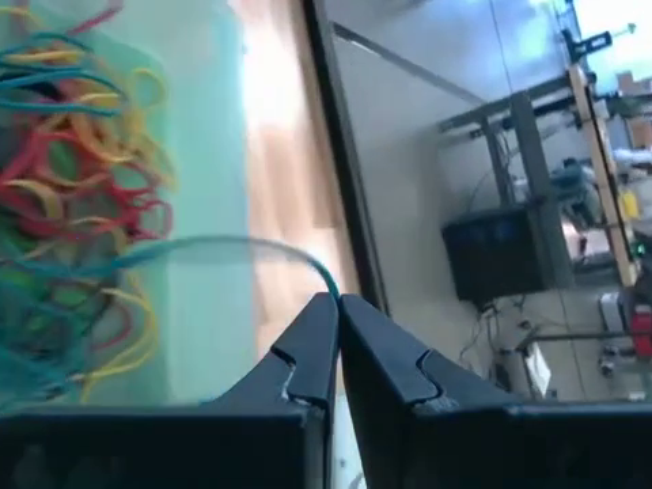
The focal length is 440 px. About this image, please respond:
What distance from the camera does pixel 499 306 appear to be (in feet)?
9.780

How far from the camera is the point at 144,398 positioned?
24.5 cm

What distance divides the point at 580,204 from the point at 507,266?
21.17 inches

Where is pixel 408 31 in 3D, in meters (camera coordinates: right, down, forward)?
(0.511, -1.329, 2.777)

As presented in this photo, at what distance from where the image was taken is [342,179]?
43.7cm

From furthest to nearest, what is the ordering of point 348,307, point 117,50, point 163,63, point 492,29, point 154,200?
1. point 492,29
2. point 163,63
3. point 117,50
4. point 154,200
5. point 348,307

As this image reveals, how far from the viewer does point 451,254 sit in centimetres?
254.5

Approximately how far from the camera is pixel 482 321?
277.5 centimetres

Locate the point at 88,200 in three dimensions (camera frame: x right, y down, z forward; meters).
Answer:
(-0.123, -0.023, 0.223)

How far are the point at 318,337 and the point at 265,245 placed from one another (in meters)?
0.271

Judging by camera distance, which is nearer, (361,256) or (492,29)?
(361,256)

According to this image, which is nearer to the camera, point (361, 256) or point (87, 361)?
point (87, 361)

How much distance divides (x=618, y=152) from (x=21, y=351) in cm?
318.2

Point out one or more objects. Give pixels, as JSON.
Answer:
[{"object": "thin teal rubber band", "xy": [227, 239]}]

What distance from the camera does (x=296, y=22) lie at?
438 mm

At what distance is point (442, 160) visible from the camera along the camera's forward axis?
2.775m

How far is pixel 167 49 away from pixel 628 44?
4.343m

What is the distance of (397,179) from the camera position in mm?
2295
